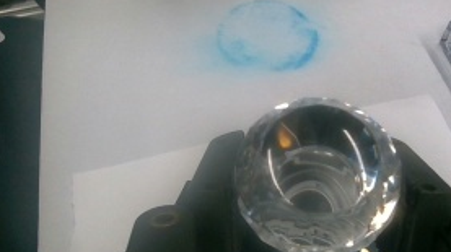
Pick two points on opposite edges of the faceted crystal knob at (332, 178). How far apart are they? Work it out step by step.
Actual span ~ 3.7 cm
Endpoints: (235, 178), (399, 178)
Apparent span = 399 - 235 = 164 px
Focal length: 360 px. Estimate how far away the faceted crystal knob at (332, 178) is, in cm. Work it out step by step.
Distance = focal length * actual span / apparent span = 360 * 3.7 / 164 = 8.1 cm
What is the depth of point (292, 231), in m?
0.076
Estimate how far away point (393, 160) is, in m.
0.079
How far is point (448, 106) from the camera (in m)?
0.151
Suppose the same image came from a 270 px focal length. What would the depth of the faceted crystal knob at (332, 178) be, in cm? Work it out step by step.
Distance = focal length * actual span / apparent span = 270 * 3.7 / 164 = 6.1 cm
